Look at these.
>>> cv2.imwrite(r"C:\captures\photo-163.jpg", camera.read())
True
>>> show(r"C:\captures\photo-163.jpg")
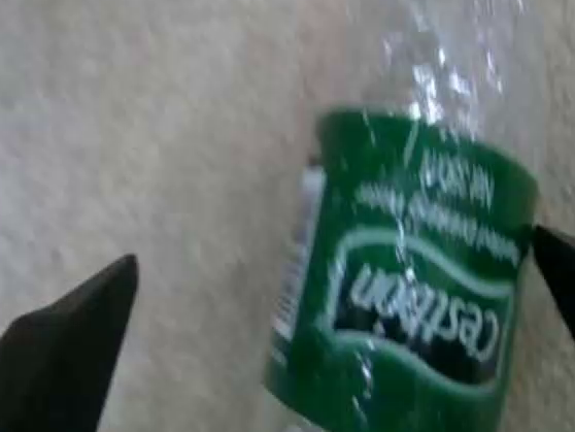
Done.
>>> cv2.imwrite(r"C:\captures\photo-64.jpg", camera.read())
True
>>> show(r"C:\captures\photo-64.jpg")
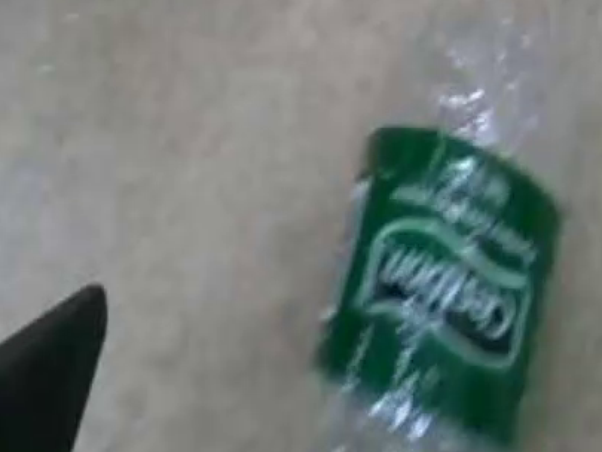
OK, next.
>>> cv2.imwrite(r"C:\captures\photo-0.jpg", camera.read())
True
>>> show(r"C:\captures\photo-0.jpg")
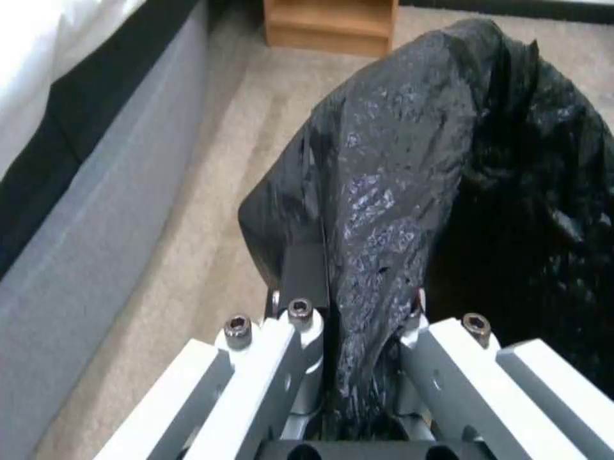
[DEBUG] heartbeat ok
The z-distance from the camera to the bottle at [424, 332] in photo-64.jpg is 0.183 m.
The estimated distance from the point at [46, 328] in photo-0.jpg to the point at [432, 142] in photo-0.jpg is 0.521 m.
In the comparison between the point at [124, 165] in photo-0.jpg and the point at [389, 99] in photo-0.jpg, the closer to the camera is the point at [389, 99] in photo-0.jpg.
